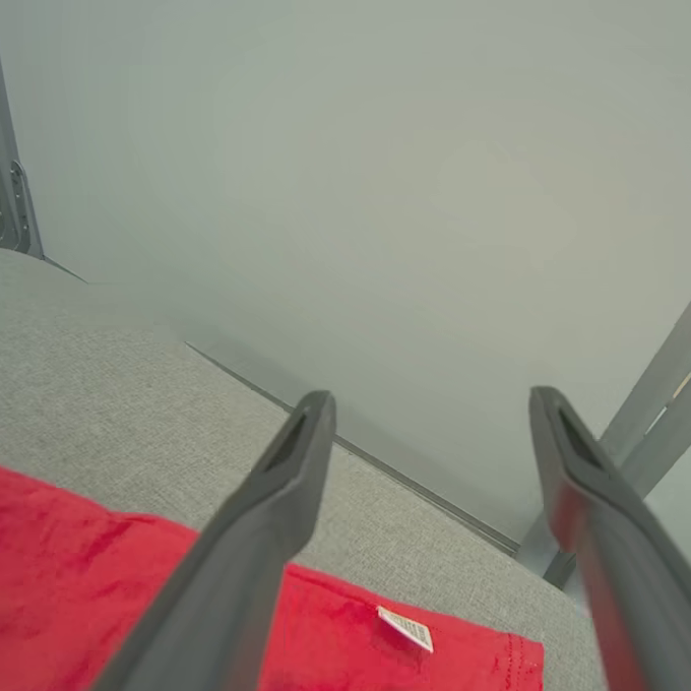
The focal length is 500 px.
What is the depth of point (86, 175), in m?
0.69
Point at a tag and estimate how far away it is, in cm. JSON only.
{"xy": [411, 628], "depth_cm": 25.1}
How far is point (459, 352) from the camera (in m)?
0.54
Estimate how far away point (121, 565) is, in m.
0.23
